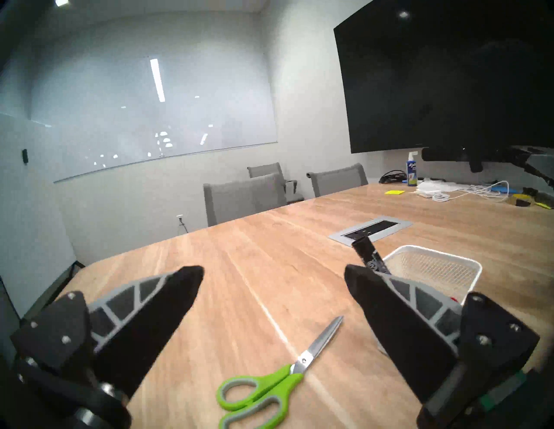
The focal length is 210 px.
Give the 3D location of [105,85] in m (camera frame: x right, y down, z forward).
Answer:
(-1.861, -1.404, 1.891)

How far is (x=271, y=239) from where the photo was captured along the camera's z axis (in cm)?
66.5

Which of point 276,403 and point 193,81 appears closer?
point 276,403

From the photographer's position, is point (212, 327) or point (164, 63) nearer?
point (212, 327)

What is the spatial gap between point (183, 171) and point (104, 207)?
3.183ft

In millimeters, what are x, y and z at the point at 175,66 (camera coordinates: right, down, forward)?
(-1156, -1694, 2162)

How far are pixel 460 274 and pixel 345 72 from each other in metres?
1.64

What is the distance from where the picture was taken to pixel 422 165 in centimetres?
122.1

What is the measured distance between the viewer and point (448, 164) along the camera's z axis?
107.2 centimetres

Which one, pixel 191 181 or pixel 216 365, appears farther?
pixel 191 181

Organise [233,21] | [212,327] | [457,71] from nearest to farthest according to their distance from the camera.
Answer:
1. [212,327]
2. [457,71]
3. [233,21]

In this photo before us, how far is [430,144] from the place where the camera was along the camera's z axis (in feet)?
3.35

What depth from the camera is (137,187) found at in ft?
7.32

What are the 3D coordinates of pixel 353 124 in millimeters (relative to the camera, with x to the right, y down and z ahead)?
(566, -646, 1467)

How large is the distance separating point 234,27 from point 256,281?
319.0cm

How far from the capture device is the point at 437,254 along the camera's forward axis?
0.22m

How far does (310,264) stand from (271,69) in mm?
2812

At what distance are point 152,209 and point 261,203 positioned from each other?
1759 mm

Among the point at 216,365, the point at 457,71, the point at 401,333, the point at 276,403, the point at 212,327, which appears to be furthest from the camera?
the point at 457,71

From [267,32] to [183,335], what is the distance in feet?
10.54

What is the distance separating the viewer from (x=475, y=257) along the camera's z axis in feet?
1.20

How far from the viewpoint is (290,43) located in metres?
2.02

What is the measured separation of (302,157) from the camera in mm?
2402
